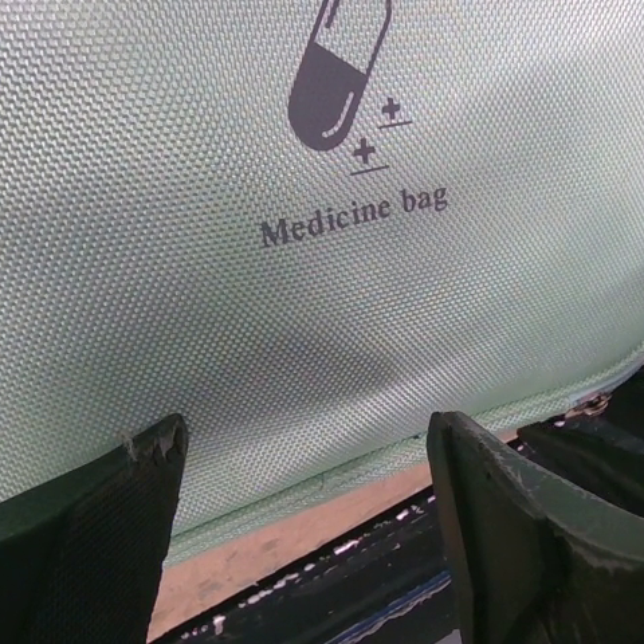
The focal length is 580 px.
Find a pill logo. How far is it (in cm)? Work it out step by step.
Pixel: (349, 32)
Endpoints: (302, 56), (367, 80)
Size in pixels = √((367 - 302)² + (80 - 56)²) = 69 px
True size ≈ 1.6 cm
Depth = focal length · true size / size in pixels = 580 · 1.6 / 69 = 13.4 cm
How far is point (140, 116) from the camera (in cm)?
11.7
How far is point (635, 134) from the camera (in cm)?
17.4
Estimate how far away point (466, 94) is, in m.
0.144
